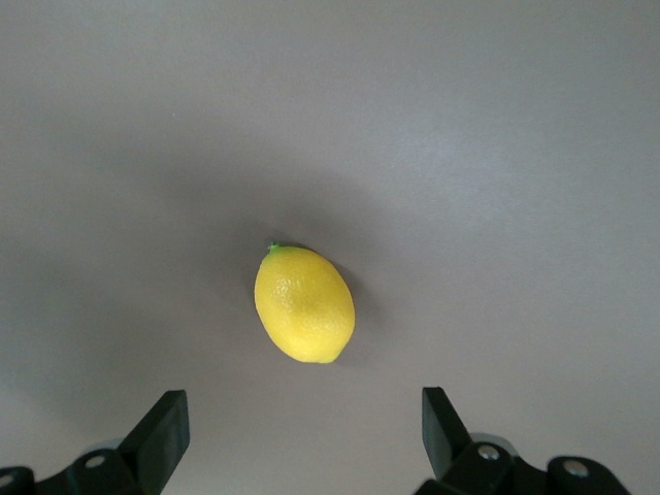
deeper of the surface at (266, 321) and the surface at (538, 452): surface at (538, 452)
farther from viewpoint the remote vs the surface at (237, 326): no remote visible
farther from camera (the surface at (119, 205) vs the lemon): surface at (119, 205)
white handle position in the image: not in frame
